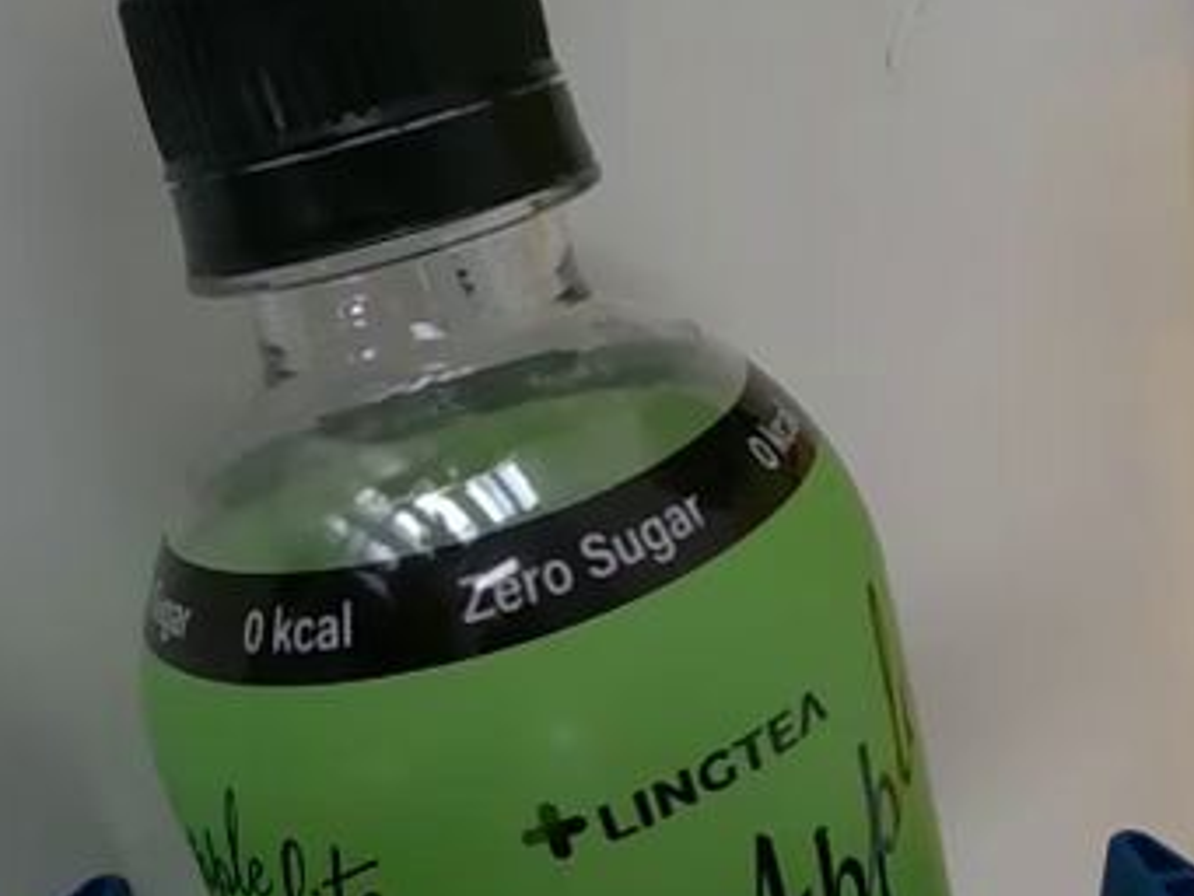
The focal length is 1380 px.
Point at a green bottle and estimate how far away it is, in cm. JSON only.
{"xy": [561, 771], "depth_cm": 8.9}
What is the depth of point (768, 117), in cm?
16.0
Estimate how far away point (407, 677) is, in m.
0.089
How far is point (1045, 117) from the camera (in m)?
0.180
